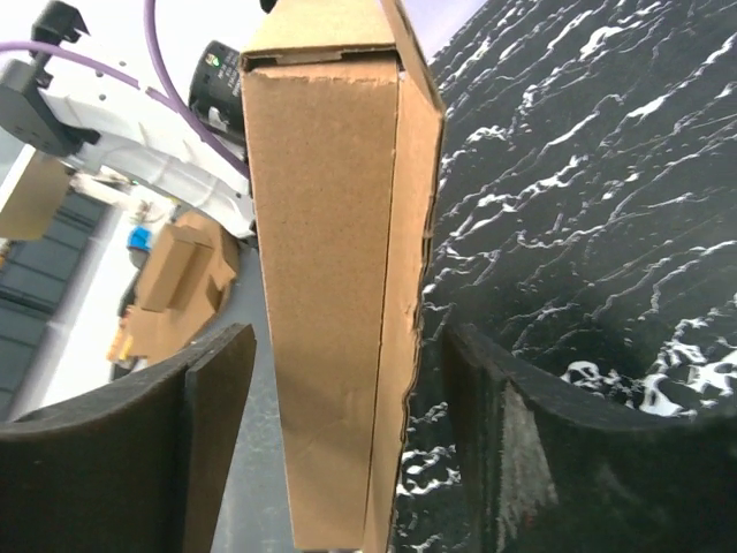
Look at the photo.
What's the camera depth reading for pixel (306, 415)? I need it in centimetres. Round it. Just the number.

14

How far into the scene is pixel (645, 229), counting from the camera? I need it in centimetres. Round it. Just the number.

34

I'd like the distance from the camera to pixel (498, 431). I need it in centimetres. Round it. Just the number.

10

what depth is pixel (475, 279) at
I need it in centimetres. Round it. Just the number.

44

